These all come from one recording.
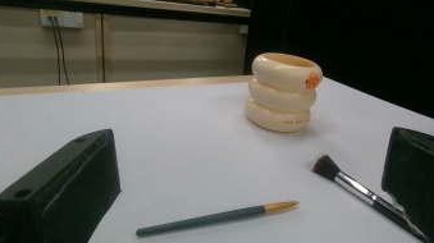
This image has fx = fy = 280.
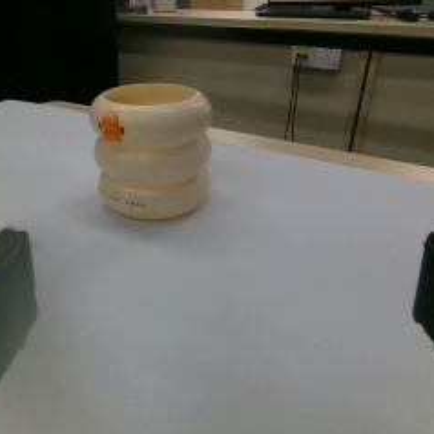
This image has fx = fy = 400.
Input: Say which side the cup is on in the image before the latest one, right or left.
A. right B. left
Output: A. right
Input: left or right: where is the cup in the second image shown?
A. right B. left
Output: B. left
